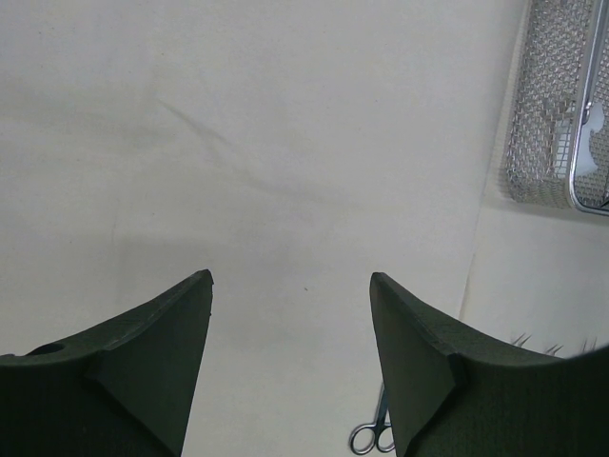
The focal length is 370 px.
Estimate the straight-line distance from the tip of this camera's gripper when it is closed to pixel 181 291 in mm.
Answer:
45

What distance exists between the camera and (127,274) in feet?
0.785

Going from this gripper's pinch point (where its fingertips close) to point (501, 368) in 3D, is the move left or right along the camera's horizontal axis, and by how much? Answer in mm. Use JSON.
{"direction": "right", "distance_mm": 33}

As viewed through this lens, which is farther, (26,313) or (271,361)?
(271,361)

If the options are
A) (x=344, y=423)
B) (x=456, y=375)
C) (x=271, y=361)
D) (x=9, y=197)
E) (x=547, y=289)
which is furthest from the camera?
(x=547, y=289)

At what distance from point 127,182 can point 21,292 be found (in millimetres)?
89

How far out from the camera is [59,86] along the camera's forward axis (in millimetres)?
211

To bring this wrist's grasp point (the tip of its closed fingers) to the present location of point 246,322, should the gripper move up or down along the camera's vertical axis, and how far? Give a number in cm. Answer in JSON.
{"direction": "down", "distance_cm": 4.7}

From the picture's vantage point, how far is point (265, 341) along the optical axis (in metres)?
0.281

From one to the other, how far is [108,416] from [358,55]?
0.899 ft

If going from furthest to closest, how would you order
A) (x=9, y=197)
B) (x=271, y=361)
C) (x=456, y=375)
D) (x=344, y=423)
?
(x=344, y=423) > (x=271, y=361) > (x=9, y=197) > (x=456, y=375)

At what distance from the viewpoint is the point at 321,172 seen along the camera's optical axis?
27.8 cm

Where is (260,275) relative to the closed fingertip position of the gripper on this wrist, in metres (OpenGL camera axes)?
(-0.028, -0.012, -0.123)

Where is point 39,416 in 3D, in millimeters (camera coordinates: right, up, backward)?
(-41, -28, -56)

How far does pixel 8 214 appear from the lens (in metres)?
0.211

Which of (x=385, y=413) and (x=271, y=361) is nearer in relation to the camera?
(x=271, y=361)

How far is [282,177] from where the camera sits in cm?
26.8

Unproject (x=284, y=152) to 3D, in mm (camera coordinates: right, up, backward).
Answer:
(-17, 57, -265)

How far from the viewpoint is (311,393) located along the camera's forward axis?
30.3 centimetres

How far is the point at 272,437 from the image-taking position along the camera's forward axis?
0.296 meters

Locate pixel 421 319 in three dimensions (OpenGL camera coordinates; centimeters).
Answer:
(2.9, -2.2, -9.5)

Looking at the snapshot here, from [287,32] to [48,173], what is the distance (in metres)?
0.176

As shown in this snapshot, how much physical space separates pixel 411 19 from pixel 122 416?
31.6 cm

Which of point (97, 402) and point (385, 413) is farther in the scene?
point (385, 413)

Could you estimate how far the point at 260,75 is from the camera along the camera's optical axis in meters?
0.252

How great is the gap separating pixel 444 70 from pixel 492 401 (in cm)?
30.9

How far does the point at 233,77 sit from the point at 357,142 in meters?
0.101
